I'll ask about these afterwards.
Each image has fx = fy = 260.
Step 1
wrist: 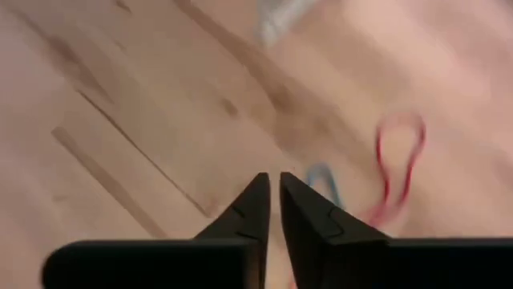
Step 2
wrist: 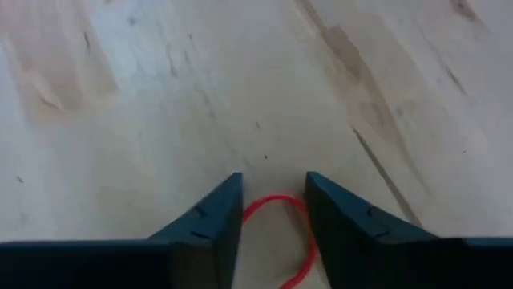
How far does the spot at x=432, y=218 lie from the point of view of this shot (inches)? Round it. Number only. 4
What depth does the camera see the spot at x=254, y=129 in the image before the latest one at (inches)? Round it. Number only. 9
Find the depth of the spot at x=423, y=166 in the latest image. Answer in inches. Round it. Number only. 4
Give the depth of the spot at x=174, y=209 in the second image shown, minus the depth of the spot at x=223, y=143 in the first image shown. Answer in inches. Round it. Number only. -5
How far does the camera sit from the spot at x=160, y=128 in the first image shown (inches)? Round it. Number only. 9
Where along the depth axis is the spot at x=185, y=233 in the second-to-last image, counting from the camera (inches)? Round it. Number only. 9
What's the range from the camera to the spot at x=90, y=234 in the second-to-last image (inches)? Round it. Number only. 9
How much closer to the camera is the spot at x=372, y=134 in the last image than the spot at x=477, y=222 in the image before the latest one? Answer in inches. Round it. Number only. 5
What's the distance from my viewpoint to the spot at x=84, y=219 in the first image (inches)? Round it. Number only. 9
